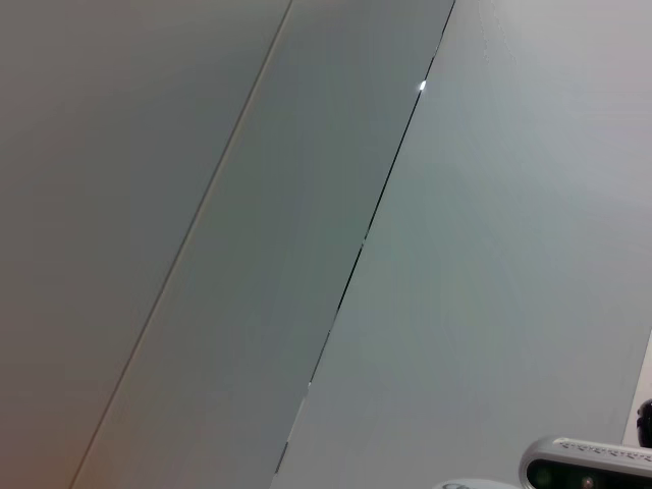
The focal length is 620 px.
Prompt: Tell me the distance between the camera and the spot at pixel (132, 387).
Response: 54.5 cm

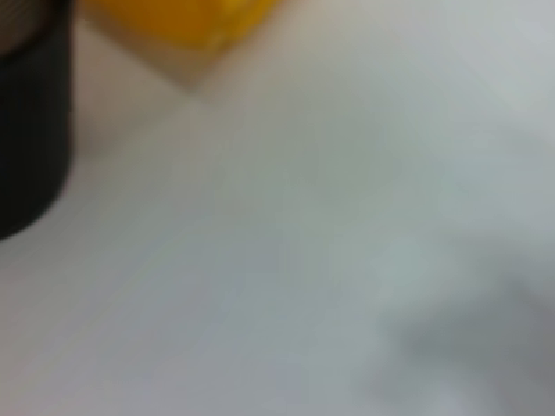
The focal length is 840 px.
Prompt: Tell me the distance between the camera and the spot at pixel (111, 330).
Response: 29.6 cm

